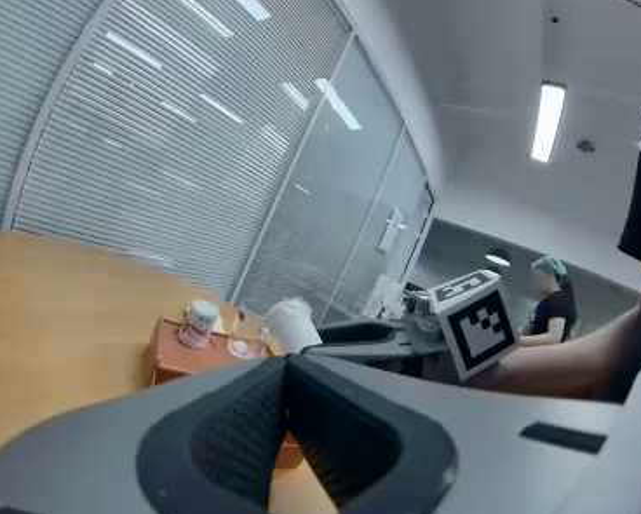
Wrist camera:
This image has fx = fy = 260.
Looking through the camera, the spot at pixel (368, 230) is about 232.5 centimetres away.
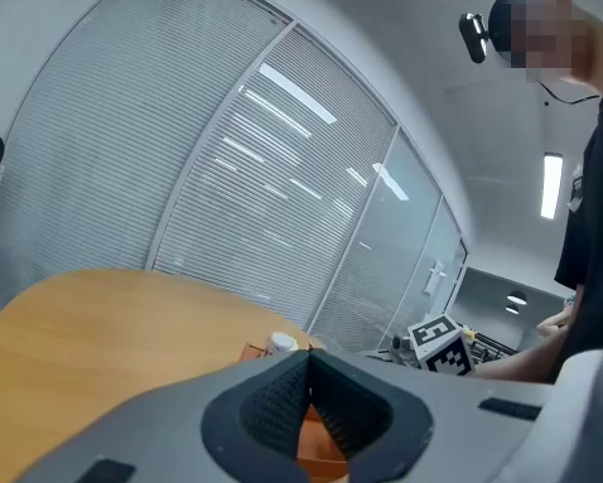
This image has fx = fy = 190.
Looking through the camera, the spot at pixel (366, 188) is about 131.0 centimetres away.
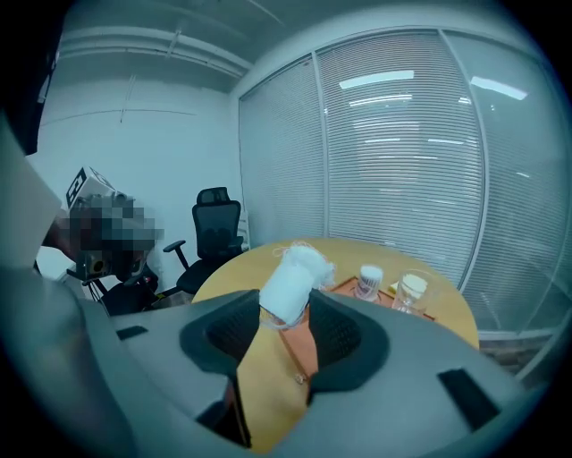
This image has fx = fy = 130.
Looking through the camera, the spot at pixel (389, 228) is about 75.0 centimetres away.
